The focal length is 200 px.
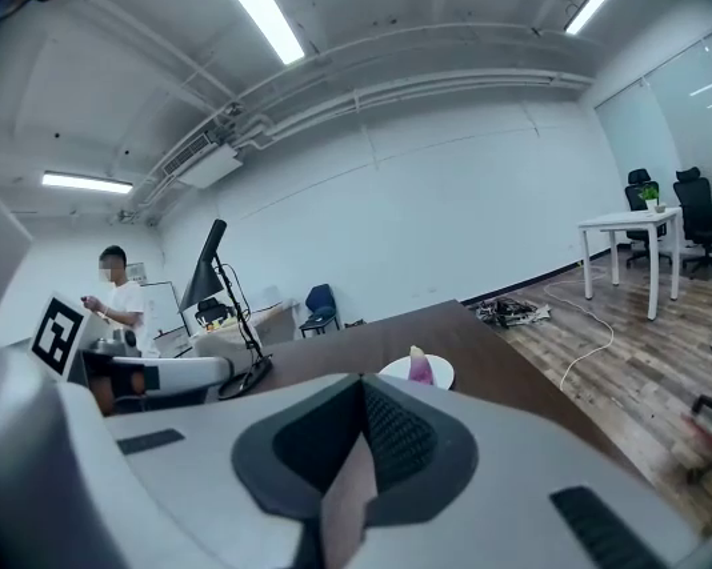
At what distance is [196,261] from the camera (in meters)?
3.138

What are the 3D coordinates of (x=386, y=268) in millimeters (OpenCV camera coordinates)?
(388, -208, 2585)

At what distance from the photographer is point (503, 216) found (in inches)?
85.70

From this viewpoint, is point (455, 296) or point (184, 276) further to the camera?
point (184, 276)

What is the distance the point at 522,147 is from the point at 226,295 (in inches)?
199.30

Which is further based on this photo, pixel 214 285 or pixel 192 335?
pixel 192 335

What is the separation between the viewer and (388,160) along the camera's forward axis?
2407 millimetres

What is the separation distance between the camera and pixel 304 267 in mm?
2780

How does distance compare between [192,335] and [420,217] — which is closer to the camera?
[420,217]

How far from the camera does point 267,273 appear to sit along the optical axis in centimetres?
289.9

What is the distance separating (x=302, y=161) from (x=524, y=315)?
130.65 inches

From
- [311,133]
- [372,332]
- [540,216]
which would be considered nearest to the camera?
[372,332]

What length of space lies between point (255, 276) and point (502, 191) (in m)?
3.720

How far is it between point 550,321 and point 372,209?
2323mm

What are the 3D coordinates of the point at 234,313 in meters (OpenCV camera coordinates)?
(-1.514, 0.367, 2.305)

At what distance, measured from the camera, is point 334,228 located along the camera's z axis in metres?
2.644

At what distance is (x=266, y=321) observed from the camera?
2.304 meters

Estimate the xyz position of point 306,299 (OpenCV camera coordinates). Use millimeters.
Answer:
(-711, 209, 2830)

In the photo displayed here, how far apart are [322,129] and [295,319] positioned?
2.806 metres

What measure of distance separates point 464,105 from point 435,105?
0.437 meters

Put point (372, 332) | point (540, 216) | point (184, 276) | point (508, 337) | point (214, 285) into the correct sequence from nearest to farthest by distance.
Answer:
1. point (214, 285)
2. point (372, 332)
3. point (508, 337)
4. point (540, 216)
5. point (184, 276)

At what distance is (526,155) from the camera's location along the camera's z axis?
196.2 cm

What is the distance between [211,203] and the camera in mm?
2958
